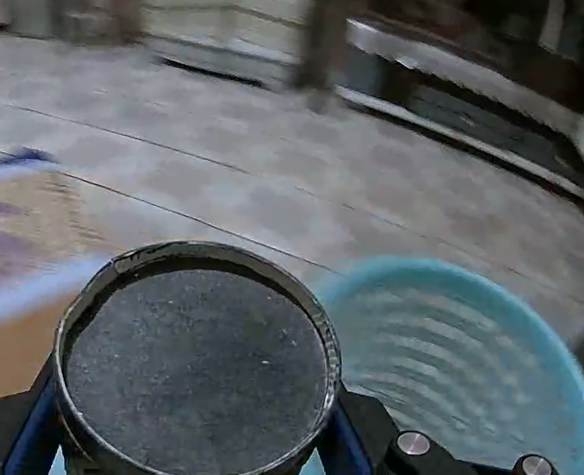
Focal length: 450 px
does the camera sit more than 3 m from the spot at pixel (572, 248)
No.

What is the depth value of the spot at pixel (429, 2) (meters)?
It's about 1.909 m away.

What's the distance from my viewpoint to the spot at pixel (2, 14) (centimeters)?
Somewhere near 215.8 cm.

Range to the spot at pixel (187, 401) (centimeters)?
Looks like 7.9 cm.

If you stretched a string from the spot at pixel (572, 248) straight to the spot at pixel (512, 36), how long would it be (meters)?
Somewhere around 0.830 m.

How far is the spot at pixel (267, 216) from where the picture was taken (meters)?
I'd say 1.209 m.

